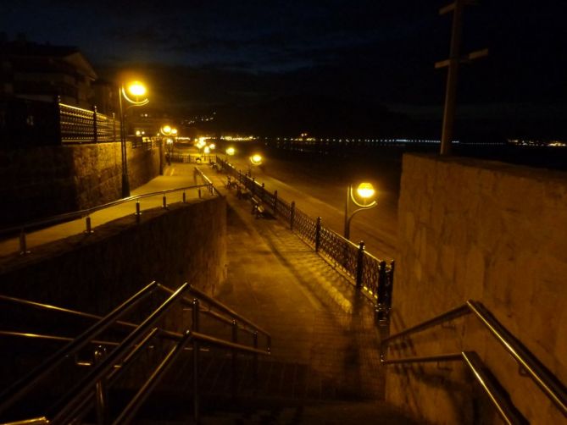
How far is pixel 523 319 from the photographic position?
2.39m

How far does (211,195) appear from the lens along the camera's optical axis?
38.9ft

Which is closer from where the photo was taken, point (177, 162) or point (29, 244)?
point (29, 244)

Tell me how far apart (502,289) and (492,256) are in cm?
26

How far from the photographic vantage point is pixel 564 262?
2076mm

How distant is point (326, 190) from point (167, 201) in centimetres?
2760

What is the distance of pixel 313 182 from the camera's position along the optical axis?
1780 inches

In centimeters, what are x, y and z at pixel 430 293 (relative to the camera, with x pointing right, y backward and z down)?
(148, -407, 81)

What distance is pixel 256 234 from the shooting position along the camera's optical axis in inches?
639

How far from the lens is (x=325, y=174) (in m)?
56.4

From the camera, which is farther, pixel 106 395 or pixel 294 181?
pixel 294 181

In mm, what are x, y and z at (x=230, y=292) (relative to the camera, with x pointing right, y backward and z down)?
(-1404, -10656, 2106)

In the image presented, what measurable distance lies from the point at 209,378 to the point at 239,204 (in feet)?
52.7

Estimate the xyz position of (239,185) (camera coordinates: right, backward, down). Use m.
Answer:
(-2.87, -26.36, -1.74)

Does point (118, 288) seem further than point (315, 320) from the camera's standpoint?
No

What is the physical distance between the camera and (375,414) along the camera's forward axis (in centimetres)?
422

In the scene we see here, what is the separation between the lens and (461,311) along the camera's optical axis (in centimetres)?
287

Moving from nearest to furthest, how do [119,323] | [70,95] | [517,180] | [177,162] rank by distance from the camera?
[517,180] → [119,323] → [70,95] → [177,162]

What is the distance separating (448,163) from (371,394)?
3942 mm

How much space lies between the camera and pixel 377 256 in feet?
50.9

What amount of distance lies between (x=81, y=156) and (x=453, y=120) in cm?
828

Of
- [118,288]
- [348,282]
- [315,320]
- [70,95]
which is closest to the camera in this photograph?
[118,288]

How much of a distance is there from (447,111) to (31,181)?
703 cm
